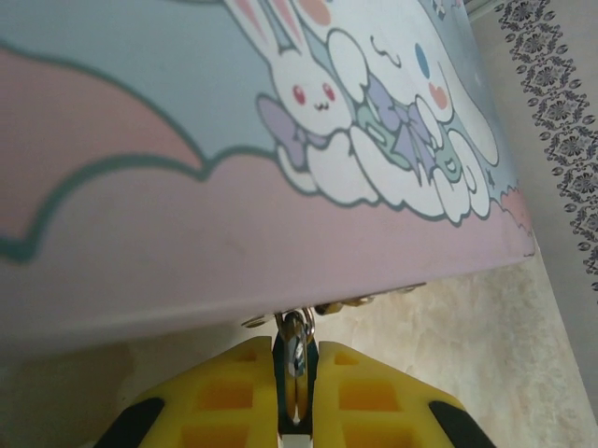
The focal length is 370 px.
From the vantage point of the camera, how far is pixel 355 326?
161mm

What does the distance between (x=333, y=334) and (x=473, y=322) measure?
160mm

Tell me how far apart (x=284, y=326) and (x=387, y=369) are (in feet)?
0.076

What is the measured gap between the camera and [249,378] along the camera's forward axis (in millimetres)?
72

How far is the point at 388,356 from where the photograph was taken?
17.3 centimetres

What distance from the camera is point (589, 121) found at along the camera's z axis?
53.8 cm

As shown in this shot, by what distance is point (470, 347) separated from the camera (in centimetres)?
24.4

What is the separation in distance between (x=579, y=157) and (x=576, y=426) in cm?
37.8

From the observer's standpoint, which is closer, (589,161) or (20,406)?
(20,406)

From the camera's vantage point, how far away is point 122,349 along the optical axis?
0.298 feet

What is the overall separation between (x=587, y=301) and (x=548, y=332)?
0.183m

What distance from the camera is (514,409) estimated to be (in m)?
0.270

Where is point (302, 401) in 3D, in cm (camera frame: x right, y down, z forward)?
(0.2, 3.5, 7.3)

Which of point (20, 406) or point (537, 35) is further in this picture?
point (537, 35)

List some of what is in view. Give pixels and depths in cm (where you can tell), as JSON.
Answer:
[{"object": "padlock", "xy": [296, 369], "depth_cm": 7.4}, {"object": "tin", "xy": [280, 187]}]

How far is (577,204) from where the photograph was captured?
543 millimetres

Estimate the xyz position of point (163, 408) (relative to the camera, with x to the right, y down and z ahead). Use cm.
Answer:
(-2.2, 3.0, 6.1)

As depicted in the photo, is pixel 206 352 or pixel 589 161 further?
pixel 589 161
